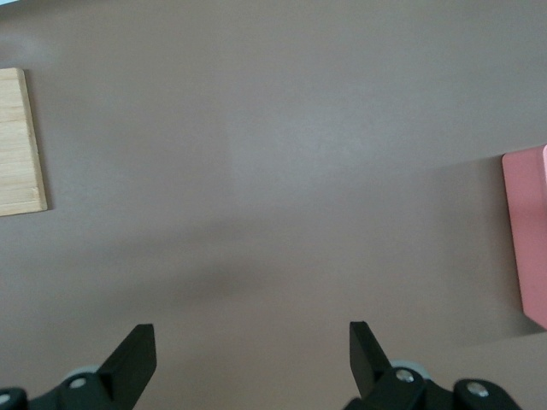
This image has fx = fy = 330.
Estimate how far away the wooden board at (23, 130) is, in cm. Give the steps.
Real span ≈ 23.4 cm
Edge pixels: (23, 73), (23, 213)
Apparent span = 213 - 73 = 140 px
Depth = focal length * real span / apparent span = 330 * 23.4 / 140 = 55.2 cm
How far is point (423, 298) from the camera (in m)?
0.592
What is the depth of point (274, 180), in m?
0.574
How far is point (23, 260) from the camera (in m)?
0.577
